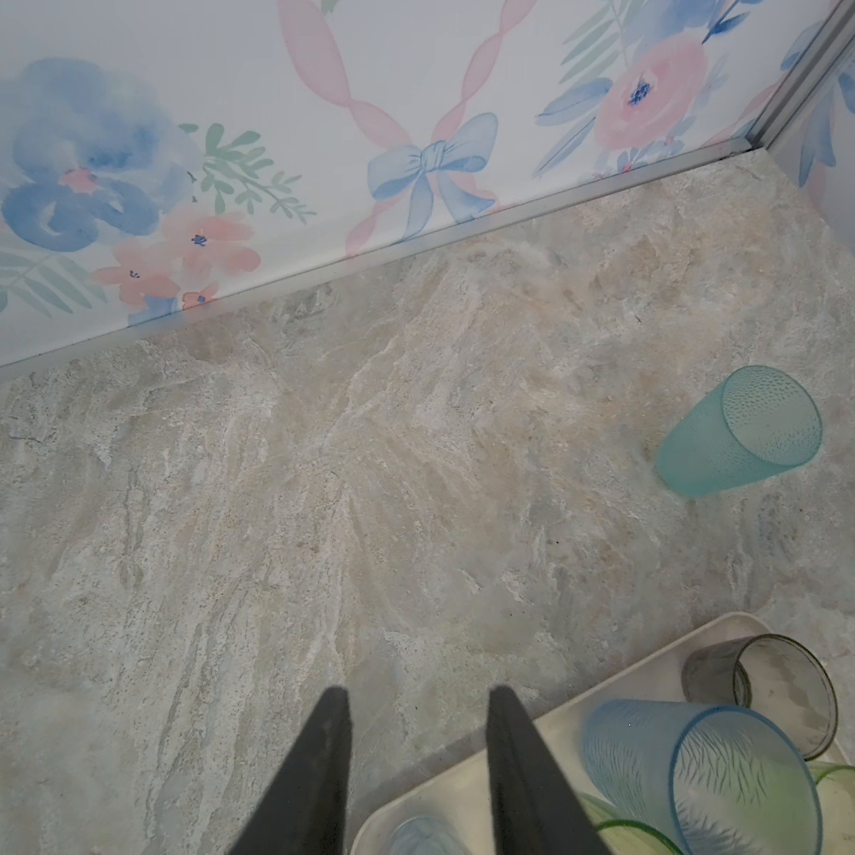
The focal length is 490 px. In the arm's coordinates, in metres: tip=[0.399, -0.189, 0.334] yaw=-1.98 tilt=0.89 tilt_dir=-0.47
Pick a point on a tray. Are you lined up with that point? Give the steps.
Tray: pixel (451, 796)
Going straight down, the gripper lands at: (393, 671)
Error right in the image ≈ 0.046 m
Error up in the image ≈ -0.078 m
Image right, in the arm's axes = (cos(yaw), sin(yaw)) = (cos(-1.98), sin(-1.98)) = (-0.398, -0.917)
Image up, in the arm's axes = (-sin(yaw), cos(yaw)) = (0.917, -0.398)
Move = error right · image right + error up · image up = 0.046 · (-0.398, -0.917) + (-0.078) · (0.917, -0.398) = (-0.090, -0.011) m
New position = tip + move = (0.399, -0.189) + (-0.090, -0.011) = (0.309, -0.200) m
Distance to move = √((-0.090)² + (-0.011)²) = 0.091 m
Lined up (within 0.02 m)? 0.091 ≥ 0.02, so no
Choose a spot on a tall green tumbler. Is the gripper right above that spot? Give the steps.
Tall green tumbler: pixel (749, 432)
Going straight down, the gripper lands at: (393, 671)
Error right in the image ≈ 0.262 m
Error up in the image ≈ 0.154 m
Image right, in the arm's axes = (cos(yaw), sin(yaw)) = (cos(-1.98), sin(-1.98)) = (-0.398, -0.917)
Image up, in the arm's axes = (-sin(yaw), cos(yaw)) = (0.917, -0.398)
Move = error right · image right + error up · image up = 0.262 · (-0.398, -0.917) + 0.154 · (0.917, -0.398) = (0.037, -0.302) m
New position = tip + move = (0.399, -0.189) + (0.037, -0.302) = (0.436, -0.491) m
Distance to move = √(0.037² + (-0.302)²) = 0.304 m
Lined up (within 0.02 m)? 0.304 ≥ 0.02, so no
